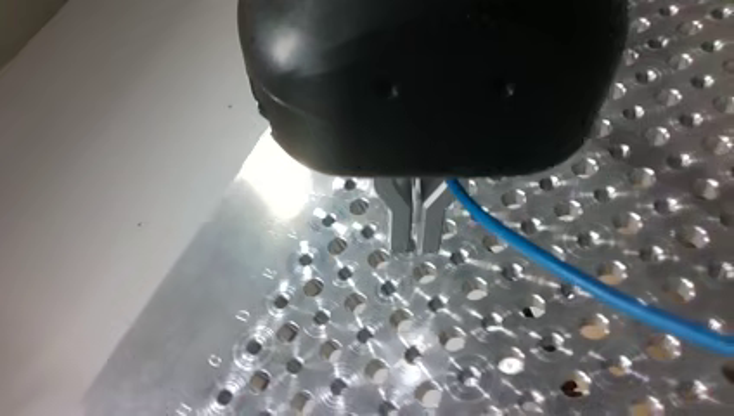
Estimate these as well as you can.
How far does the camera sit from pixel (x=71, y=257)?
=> Approx. 1.28 metres.
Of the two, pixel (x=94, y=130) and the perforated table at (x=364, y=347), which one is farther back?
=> Pixel (x=94, y=130).
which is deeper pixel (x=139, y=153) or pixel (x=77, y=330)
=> Pixel (x=139, y=153).
